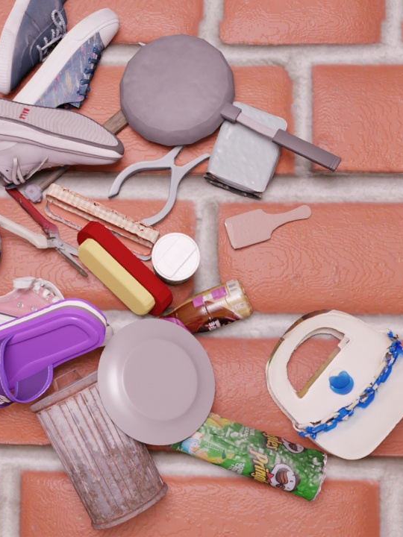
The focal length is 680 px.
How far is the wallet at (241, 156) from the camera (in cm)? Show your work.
Edges: (260, 110), (232, 192)
Actual span across the view: about 13.3 cm
Apparent span = sqrt((260 - 232)^2 + (192 - 110)^2) = 87 px
Depth = focal length * actual span / apparent span = 680 * 13.3 / 87 = 104.0 cm
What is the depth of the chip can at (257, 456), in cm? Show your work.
Edges: (195, 431), (323, 480)
Actual span across the view: about 20.0 cm
Apparent span = sqrt((323 - 195)^2 + (480 - 431)^2) = 137 px
Depth = focal length * actual span / apparent span = 680 * 20.0 / 137 = 99.3 cm
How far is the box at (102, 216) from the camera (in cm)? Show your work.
Edges: (44, 196), (154, 245)
Actual span across the view: about 18.3 cm
Apparent span = sqrt((154 - 44)^2 + (245 - 196)^2) = 120 px
Depth = focal length * actual span / apparent span = 680 * 18.3 / 120 = 103.7 cm
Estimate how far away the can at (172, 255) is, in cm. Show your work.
Edges: (175, 232), (175, 284)
Actual span across the view: about 7.7 cm
Apparent span = 284 - 232 = 52 px
Depth = focal length * actual span / apparent span = 680 * 7.7 / 52 = 100.7 cm
